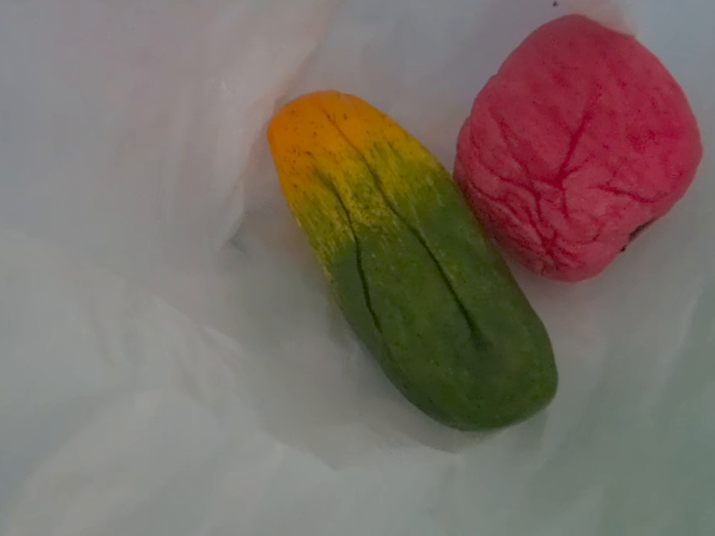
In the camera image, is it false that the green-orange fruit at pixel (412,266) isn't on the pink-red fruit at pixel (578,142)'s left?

Yes

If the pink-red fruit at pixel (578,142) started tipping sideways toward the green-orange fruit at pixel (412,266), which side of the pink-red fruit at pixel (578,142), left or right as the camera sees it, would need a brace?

Left

